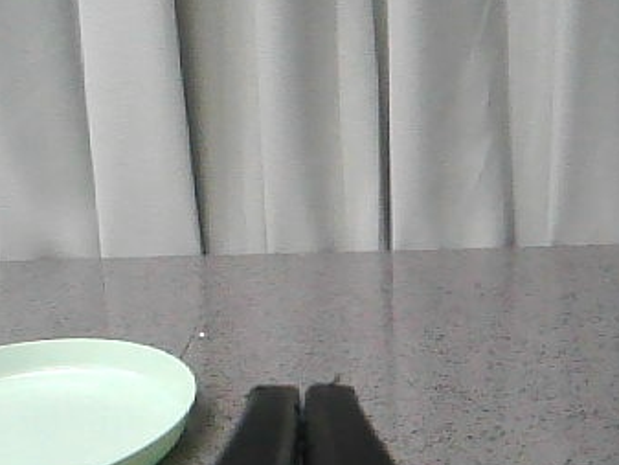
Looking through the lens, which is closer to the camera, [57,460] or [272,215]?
[57,460]

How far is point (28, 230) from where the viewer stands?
2.648 feet

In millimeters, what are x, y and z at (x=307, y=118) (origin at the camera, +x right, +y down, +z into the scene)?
(-2, -102, 808)

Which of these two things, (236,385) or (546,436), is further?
(236,385)

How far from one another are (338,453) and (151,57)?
0.72 meters

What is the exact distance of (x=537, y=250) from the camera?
75.9 cm

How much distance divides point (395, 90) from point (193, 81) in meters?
0.18

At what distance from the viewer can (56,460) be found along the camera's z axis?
426 millimetres

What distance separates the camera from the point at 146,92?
0.79 m

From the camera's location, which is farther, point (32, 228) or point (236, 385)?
point (32, 228)

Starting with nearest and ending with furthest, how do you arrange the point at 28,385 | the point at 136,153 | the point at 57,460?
the point at 57,460, the point at 28,385, the point at 136,153

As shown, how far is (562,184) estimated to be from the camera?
80.6 cm

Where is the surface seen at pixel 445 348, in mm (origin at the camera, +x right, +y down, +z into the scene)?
(81, 70, 545)

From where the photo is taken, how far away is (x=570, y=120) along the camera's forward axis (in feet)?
2.60

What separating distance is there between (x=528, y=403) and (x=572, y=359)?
7.2cm

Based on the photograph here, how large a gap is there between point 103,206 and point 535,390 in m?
0.45

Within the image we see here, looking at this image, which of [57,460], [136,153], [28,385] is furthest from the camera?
[136,153]

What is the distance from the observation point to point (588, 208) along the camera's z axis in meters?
0.80

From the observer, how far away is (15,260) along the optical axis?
808 millimetres

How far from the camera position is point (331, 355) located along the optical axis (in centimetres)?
53.9

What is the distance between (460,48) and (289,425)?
73.1cm

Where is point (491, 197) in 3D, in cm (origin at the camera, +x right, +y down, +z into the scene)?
(16.4, -3.2, 82.0)

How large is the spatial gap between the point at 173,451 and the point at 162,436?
25 mm
